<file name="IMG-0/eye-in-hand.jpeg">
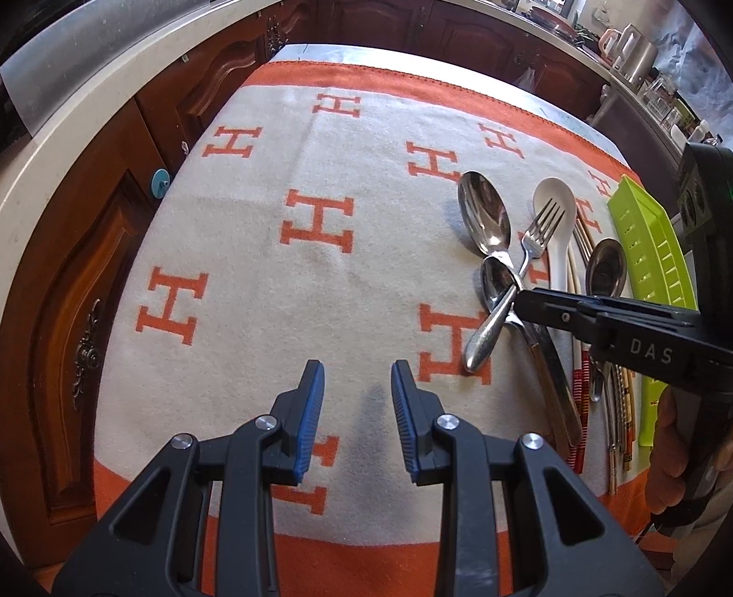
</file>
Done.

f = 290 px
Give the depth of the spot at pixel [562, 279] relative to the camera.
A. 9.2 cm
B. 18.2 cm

B. 18.2 cm

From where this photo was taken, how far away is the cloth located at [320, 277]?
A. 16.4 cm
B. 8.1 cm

A. 16.4 cm

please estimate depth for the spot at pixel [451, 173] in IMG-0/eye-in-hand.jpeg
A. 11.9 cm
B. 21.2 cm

B. 21.2 cm

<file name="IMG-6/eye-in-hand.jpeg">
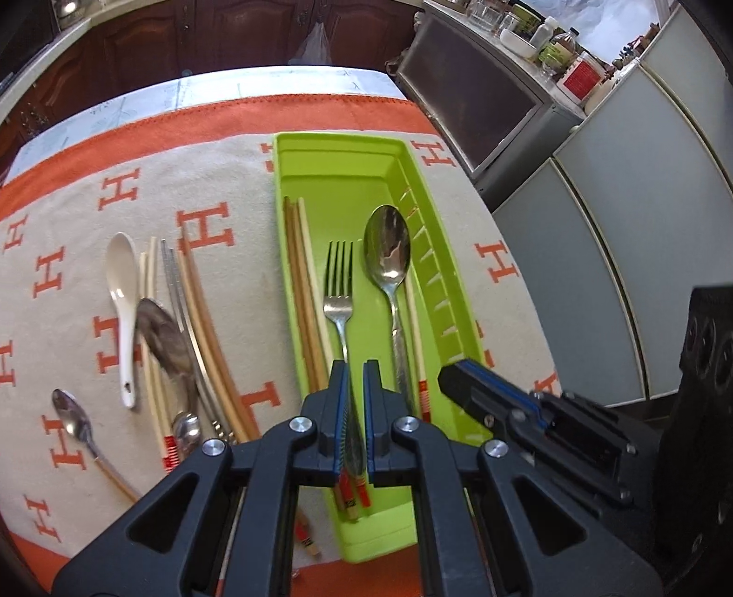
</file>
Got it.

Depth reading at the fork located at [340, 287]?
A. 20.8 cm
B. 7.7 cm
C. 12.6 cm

A. 20.8 cm

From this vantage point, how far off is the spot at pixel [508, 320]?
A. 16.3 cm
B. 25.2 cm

B. 25.2 cm

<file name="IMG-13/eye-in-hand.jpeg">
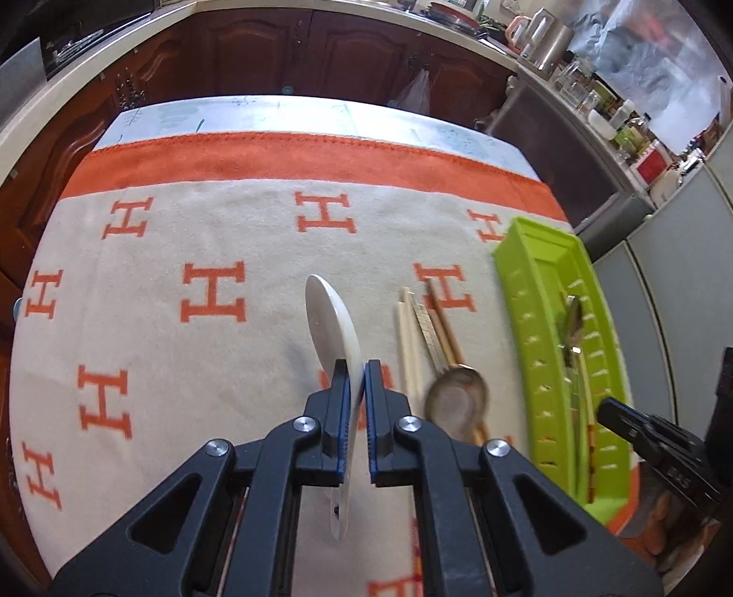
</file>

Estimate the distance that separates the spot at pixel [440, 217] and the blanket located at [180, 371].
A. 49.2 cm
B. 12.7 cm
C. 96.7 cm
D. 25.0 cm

D. 25.0 cm

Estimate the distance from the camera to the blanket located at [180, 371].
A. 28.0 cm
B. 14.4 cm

B. 14.4 cm

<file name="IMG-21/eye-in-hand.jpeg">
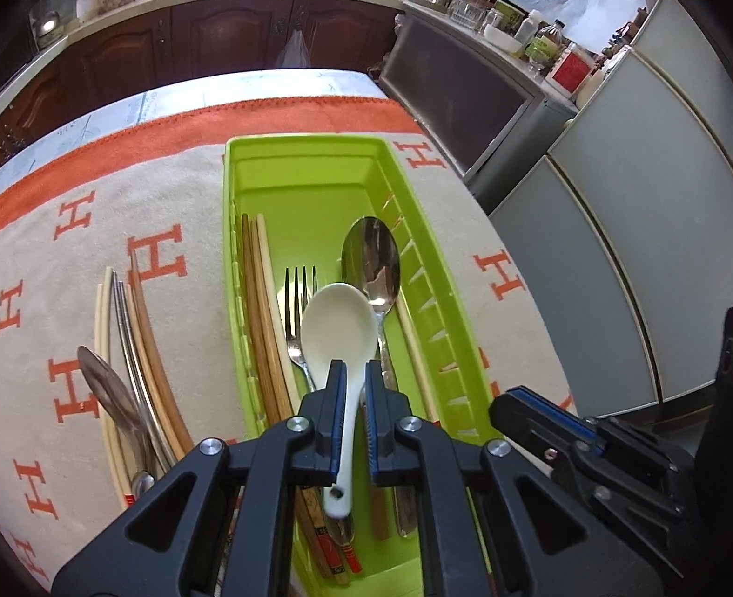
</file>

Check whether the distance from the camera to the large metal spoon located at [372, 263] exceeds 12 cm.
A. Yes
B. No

A. Yes

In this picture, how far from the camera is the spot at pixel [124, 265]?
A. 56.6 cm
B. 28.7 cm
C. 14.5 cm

C. 14.5 cm

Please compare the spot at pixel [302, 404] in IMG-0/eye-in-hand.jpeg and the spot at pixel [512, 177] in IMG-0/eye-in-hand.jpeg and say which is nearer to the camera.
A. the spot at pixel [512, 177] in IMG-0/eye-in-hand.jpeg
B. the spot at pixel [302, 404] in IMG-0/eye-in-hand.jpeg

B. the spot at pixel [302, 404] in IMG-0/eye-in-hand.jpeg

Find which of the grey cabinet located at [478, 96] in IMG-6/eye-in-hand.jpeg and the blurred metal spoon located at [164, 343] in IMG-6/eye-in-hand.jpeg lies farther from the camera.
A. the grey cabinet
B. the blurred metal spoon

A. the grey cabinet

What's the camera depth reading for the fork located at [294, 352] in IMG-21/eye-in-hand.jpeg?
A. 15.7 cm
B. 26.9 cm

A. 15.7 cm

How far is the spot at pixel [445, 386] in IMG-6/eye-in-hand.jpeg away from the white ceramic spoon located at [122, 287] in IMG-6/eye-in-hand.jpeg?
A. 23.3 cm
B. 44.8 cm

A. 23.3 cm

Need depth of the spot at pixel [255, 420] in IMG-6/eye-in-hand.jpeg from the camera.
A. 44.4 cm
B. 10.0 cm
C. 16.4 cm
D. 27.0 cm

C. 16.4 cm

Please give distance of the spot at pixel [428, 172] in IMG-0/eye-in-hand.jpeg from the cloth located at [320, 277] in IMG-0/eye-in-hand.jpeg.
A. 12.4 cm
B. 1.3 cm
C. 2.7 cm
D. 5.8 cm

A. 12.4 cm

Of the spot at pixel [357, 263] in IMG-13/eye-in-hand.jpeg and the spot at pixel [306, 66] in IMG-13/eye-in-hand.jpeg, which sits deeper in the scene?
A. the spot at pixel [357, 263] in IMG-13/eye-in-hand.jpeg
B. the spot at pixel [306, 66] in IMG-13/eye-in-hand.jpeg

B. the spot at pixel [306, 66] in IMG-13/eye-in-hand.jpeg

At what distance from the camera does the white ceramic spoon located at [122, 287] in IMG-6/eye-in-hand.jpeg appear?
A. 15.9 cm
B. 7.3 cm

A. 15.9 cm

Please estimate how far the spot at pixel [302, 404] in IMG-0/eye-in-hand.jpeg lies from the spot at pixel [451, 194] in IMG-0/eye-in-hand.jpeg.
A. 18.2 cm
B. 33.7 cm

A. 18.2 cm

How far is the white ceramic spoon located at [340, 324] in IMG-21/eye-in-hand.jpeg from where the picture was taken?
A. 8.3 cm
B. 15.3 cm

B. 15.3 cm

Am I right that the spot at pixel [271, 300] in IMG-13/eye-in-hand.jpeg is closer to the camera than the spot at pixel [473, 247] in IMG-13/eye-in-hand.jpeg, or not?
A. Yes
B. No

A. Yes

